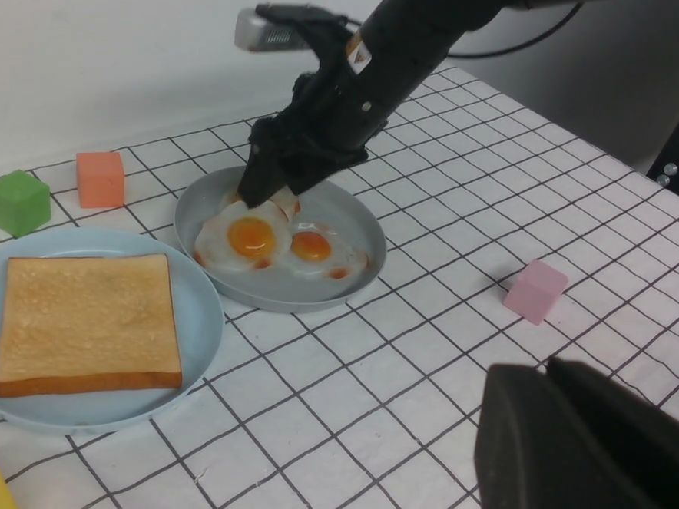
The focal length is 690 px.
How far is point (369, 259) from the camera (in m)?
0.629
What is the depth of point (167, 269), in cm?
54.2
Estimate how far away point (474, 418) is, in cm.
51.5
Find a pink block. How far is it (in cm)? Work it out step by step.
Position in the image: (541, 281)
Edges: (520, 315), (550, 267)
Size in the image = √((550 − 520)² + (315 − 267)²) = 57 px
Physical size ≈ 5.3 cm
Distance = focal length × physical size / size in the image = 690 × 5.3 / 57 = 64.2 cm
